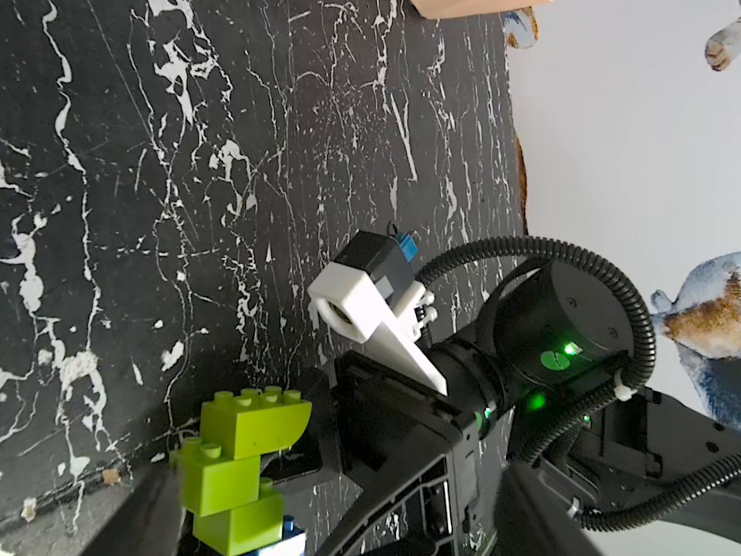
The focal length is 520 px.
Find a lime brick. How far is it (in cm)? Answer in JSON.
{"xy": [259, 421], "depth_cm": 24.7}
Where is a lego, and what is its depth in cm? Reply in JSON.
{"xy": [243, 528], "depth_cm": 24.1}
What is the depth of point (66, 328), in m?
0.21
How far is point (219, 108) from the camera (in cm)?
29.1
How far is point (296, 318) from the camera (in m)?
0.33
